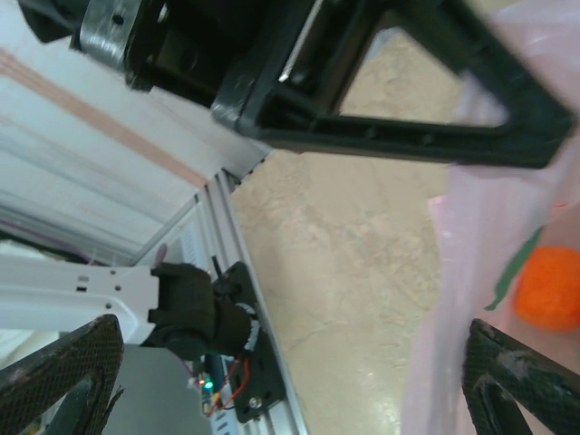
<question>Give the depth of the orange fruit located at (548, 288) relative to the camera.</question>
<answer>about 23.8 cm</answer>
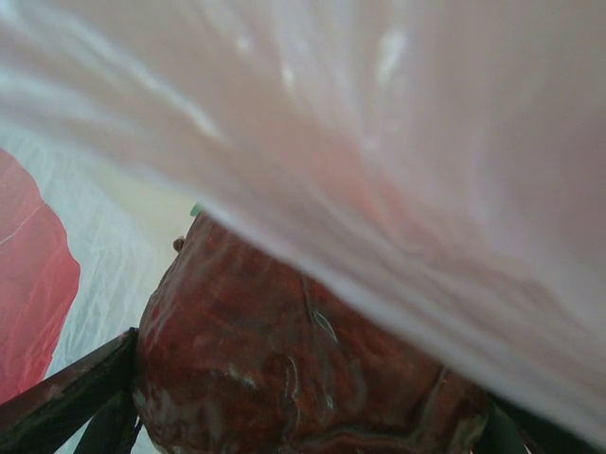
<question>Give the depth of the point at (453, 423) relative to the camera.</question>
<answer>about 4.9 cm</answer>
